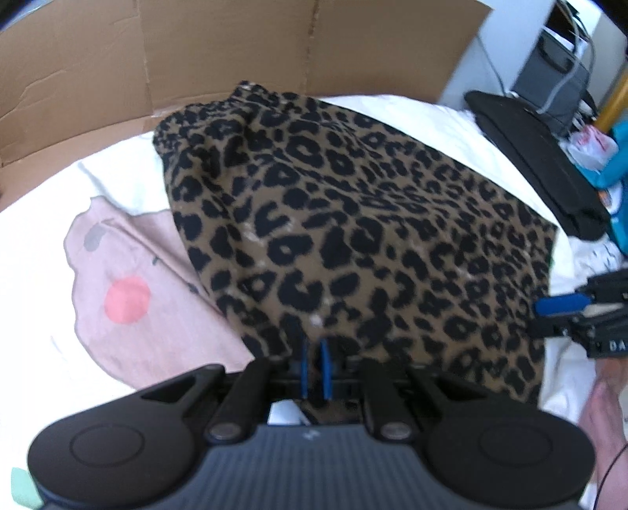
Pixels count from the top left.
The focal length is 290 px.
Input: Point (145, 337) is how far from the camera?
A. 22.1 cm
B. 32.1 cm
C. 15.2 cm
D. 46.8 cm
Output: C. 15.2 cm
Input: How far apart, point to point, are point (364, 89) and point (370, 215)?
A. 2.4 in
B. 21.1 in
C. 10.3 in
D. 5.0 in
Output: C. 10.3 in
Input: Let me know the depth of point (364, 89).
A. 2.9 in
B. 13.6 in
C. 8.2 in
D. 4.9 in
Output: B. 13.6 in
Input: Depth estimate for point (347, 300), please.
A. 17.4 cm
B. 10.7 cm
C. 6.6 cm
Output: A. 17.4 cm
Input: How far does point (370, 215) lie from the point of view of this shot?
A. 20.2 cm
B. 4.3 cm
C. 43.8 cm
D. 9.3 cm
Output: A. 20.2 cm
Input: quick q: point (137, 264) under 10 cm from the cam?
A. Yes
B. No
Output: B. No
